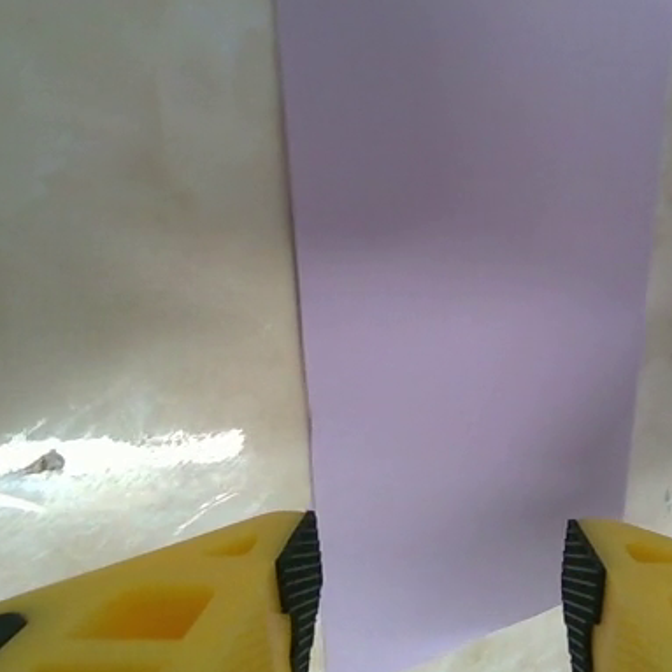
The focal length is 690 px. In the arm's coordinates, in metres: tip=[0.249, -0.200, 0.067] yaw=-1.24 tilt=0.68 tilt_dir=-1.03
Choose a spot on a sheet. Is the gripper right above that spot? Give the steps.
Sheet: pixel (467, 274)
Going straight down, the gripper lands at: (268, 400)
Offset right in the image ≈ 0.049 m
Offset up in the image ≈ 0.017 m
Image right, in the arm's axes = (cos(yaw), sin(yaw)) = (cos(-1.24), sin(-1.24)) = (0.325, -0.946)
Image up, in the arm's axes = (-sin(yaw), cos(yaw)) = (0.946, 0.325)
Move = offset right · image right + offset up · image up = 0.049 · (0.325, -0.946) + 0.017 · (0.946, 0.325) = (0.032, -0.041) m
Target = tip + move = (0.249, -0.200) + (0.032, -0.041) = (0.281, -0.241) m
Distance to move = √(0.032² + (-0.041)²) = 0.052 m
Lined up (within 0.02 m)? 0.052 ≥ 0.02, so no
